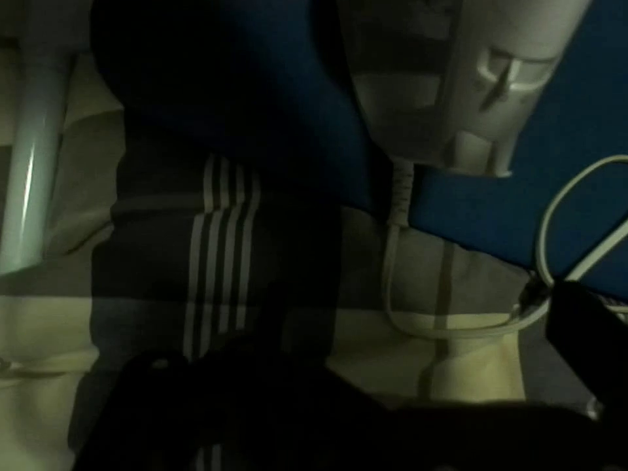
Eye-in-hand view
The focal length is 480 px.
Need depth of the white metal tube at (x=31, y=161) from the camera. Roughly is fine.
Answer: 0.33m
